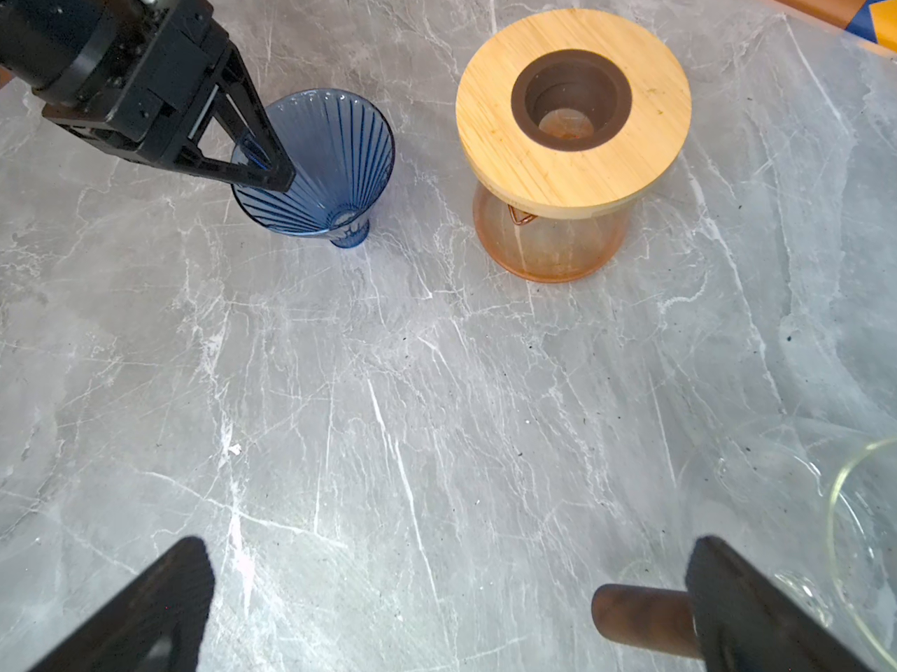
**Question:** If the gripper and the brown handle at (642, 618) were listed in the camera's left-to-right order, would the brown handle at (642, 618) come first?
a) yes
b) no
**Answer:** b

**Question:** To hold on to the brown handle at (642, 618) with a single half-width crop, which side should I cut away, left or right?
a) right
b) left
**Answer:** b

